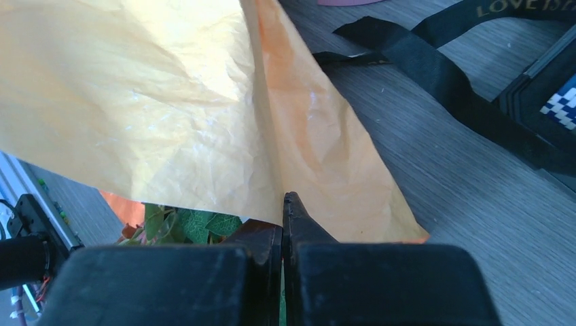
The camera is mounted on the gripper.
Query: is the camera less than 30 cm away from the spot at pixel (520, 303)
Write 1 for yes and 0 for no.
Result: 1
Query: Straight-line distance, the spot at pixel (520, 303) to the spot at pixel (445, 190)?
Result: It's about 8.6 cm.
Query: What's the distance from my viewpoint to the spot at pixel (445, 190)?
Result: Its depth is about 21.7 cm.
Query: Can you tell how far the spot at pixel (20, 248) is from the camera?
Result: Somewhere near 36.9 cm.
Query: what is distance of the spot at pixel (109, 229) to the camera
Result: Maybe 36.5 cm.
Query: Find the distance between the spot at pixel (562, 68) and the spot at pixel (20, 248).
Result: About 55.1 cm, straight-line.
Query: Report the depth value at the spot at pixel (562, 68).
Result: Roughly 14.8 cm from the viewpoint.
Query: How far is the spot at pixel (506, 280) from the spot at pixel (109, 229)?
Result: 40.9 cm or so.
